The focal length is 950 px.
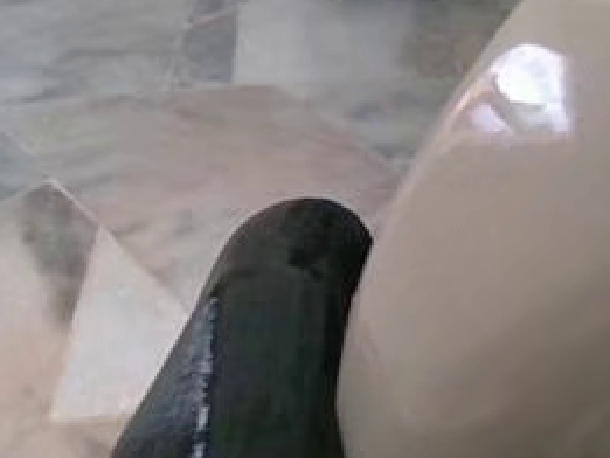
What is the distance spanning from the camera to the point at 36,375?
0.963 m

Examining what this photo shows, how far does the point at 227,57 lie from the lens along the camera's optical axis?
132.2 cm

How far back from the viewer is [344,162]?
1.155m

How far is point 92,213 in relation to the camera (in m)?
1.122

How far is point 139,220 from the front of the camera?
1107 mm

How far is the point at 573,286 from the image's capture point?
8.5 cm

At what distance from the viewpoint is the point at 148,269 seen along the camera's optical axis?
3.458 ft

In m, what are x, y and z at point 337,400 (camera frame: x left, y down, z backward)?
(-0.003, 0.013, -0.073)

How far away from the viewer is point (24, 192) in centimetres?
115.5

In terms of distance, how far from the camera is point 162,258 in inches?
41.88
